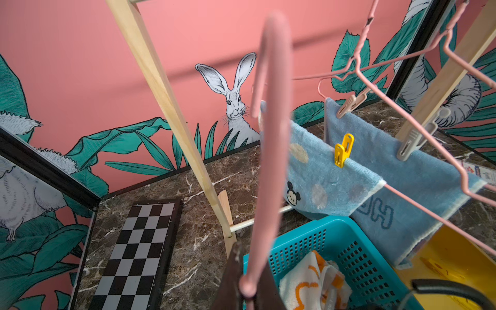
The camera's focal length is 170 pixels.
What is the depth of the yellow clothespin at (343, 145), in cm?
23.5
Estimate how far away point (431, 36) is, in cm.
57.5
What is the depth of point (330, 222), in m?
0.327
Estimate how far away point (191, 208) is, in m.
0.501
